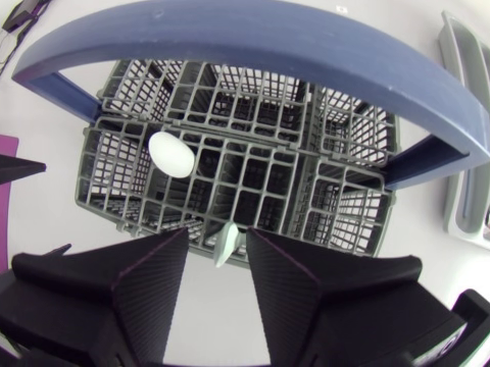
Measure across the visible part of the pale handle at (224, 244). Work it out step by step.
True size ~ 1.9 cm
Opposite edges: (214, 255), (239, 230)
Size in the image = sqrt((239 - 214)**2 + (255 - 230)**2) = 35 px
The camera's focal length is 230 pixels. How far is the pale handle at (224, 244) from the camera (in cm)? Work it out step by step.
Depth = focal length * true size / size in the image = 230 * 1.9 / 35 = 12.5 cm
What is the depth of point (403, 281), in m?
0.037
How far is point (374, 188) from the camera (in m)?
0.118
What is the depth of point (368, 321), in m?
0.032
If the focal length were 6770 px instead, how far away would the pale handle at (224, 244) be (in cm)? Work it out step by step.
Depth = focal length * true size / size in the image = 6770 * 1.9 / 35 = 367.5 cm
